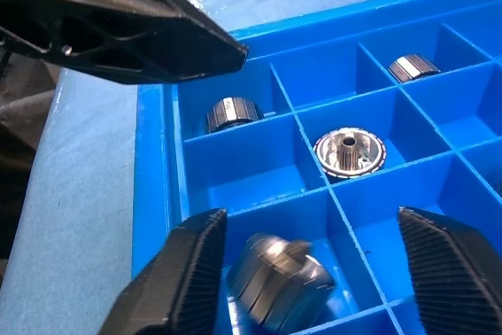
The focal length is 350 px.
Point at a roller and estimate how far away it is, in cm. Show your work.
Location: (279, 273)
Edge pixels: (239, 255), (321, 310)
Span in the image = √((321 − 239)² + (310 − 255)²) = 99 px
True span ≈ 3.7 cm
Depth = focal length × true span ÷ span in the image = 350 × 3.7 ÷ 99 = 13.1 cm
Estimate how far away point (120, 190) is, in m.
0.210
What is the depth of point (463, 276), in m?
0.070
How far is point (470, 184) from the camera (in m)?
0.146
